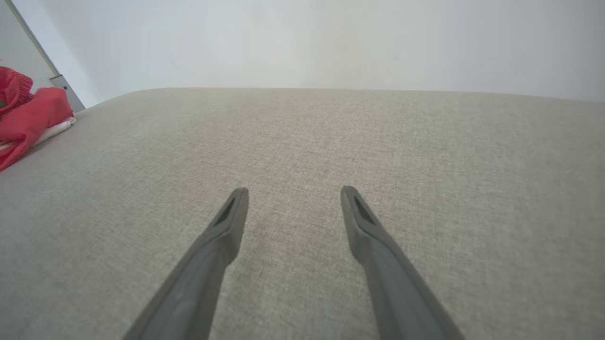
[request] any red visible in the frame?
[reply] Yes, there's some red at the left edge.
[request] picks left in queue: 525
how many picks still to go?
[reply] 525 picks
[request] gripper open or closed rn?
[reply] It's open, with a clear gap between the fingers.
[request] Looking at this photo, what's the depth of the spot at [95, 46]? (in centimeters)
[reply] Approx. 73.9 cm.
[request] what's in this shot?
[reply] A mostly bare grey-beige surface in front of a pale wall, with two dark gripper fingers at the bottom and something red and crumpled at the left edge.
